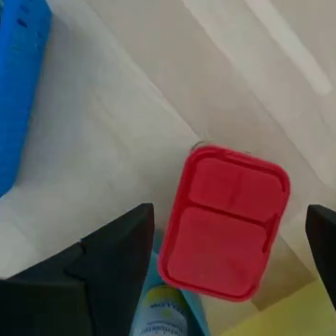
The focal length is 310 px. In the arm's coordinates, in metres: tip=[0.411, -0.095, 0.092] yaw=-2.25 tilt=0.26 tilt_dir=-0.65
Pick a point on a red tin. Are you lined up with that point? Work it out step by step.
Red tin: pixel (223, 224)
Spot straight below the gripper: (229, 205)
Offset right in the image ~ -0.002 m
Offset up in the image ~ -0.008 m
Image right, in the arm's axes = (cos(yaw), sin(yaw)) = (cos(-2.25), sin(-2.25)) = (-0.628, -0.778)
Image up, in the arm's axes = (-sin(yaw), cos(yaw)) = (0.778, -0.628)
Move = offset right * image right + offset up * image up = -0.002 * (-0.628, -0.778) + (-0.008) * (0.778, -0.628) = (-0.005, 0.007) m
Target = tip + move = (0.411, -0.095) + (-0.005, 0.007) = (0.406, -0.088) m
Distance to move = sqrt((-0.005)**2 + 0.007**2) = 0.009 m
Lined up (within 0.02 m)? 0.009 < 0.02, so yes
